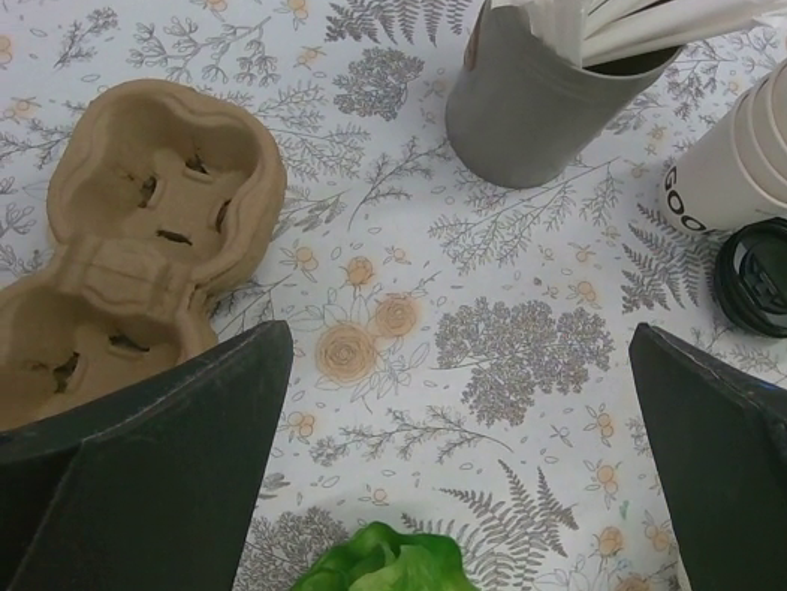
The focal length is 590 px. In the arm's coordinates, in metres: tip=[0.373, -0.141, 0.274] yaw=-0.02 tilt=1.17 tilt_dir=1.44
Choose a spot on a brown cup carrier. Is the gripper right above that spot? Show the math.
Brown cup carrier: pixel (144, 225)
Going straight down, the gripper lands at: (369, 398)
Gap right in the image ≈ -0.139 m
Gap up in the image ≈ 0.092 m
Image right, in the arm's axes = (cos(yaw), sin(yaw)) = (cos(-0.02), sin(-0.02)) = (1.000, -0.020)
Image up, in the arm's axes = (-sin(yaw), cos(yaw)) = (0.020, 1.000)
Move = gap right · image right + gap up · image up = -0.139 · (1.000, -0.020) + 0.092 · (0.020, 1.000) = (-0.137, 0.095) m
Goal = tip + move = (0.373, -0.141) + (-0.137, 0.095) = (0.236, -0.046) m
Distance to move = √((-0.137)² + 0.095²) = 0.167 m
Lined up (within 0.02 m)? 0.167 ≥ 0.02, so no
